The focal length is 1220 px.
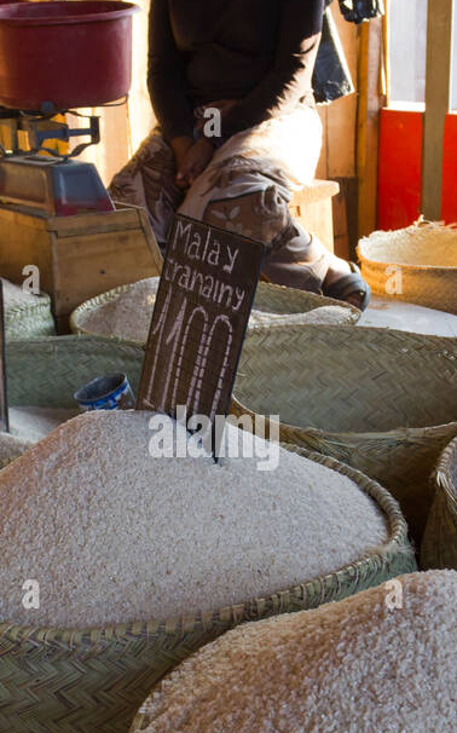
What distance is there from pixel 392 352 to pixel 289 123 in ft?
5.27

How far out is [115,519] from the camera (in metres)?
0.96

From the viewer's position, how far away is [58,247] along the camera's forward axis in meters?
2.01

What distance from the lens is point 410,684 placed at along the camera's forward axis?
2.16 ft

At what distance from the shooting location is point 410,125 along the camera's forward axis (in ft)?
16.4

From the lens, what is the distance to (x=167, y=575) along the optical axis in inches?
36.0

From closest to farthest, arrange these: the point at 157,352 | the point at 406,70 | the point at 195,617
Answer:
the point at 195,617
the point at 157,352
the point at 406,70

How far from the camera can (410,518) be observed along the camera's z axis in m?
1.22

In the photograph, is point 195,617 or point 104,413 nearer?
point 195,617

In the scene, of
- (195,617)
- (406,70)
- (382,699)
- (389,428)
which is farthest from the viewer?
(406,70)

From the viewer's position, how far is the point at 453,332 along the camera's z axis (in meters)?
2.42

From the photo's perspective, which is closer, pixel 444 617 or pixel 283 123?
pixel 444 617

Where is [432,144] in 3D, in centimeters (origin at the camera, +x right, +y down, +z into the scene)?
(73, -79, 450)

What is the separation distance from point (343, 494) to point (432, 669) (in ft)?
1.22

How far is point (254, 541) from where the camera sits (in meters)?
0.94

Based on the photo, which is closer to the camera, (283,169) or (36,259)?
(36,259)

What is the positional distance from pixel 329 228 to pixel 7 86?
242cm

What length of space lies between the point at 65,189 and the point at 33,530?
1220mm

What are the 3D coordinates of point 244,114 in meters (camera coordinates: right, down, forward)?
(0.04, -0.60, 3.01)

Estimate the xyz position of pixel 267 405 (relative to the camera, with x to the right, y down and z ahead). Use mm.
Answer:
(49, 50, 1520)

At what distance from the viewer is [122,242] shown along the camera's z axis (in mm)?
2098

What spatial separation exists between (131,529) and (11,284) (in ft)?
3.68

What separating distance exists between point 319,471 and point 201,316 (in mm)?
176
